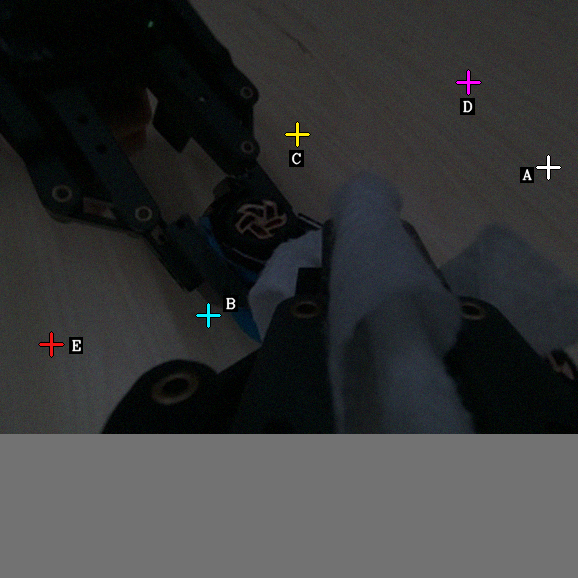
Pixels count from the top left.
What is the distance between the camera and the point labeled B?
~7.0 inches
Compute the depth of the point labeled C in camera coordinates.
~10.0 inches
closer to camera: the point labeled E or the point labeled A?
the point labeled E
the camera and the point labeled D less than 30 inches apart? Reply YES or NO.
YES
